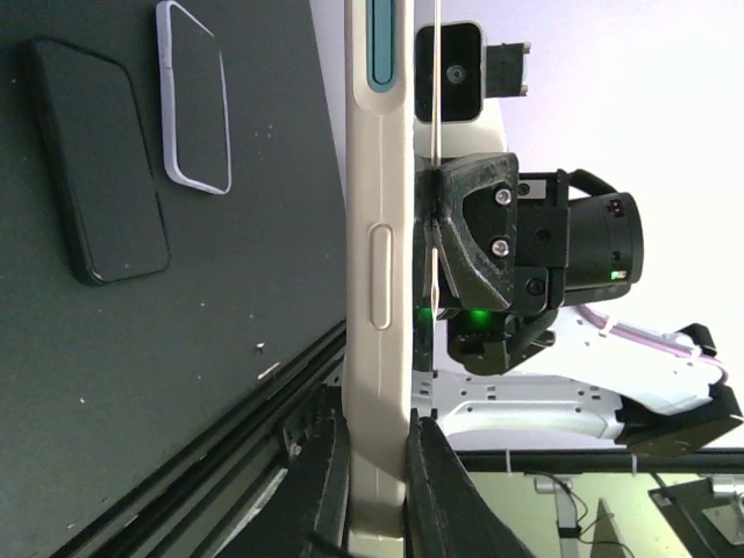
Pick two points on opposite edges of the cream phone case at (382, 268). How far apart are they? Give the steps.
Real size ≈ 1.1 cm
Edges: (347, 268), (410, 268)
Size in the image = 410 - 347 = 63 px
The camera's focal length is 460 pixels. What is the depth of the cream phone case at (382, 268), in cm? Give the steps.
Depth = focal length × real size / size in the image = 460 × 1.1 / 63 = 8.0 cm
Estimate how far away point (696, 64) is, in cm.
64.5
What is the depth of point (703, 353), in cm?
40.7
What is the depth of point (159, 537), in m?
0.314
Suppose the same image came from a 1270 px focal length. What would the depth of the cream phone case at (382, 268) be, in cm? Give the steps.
Depth = focal length × real size / size in the image = 1270 × 1.1 / 63 = 22.2 cm
